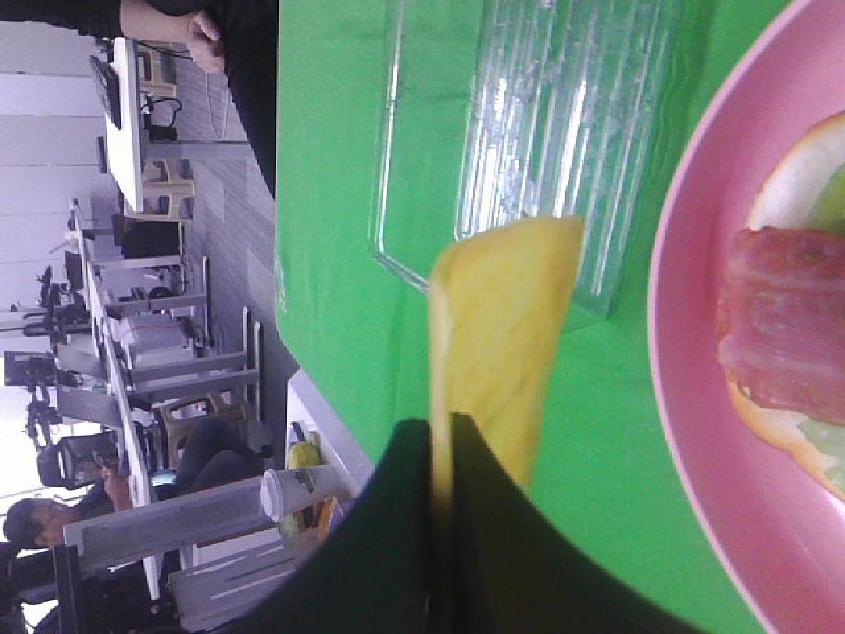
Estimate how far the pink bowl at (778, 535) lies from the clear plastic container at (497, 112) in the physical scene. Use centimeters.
21.8
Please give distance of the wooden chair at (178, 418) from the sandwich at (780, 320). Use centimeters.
381.4
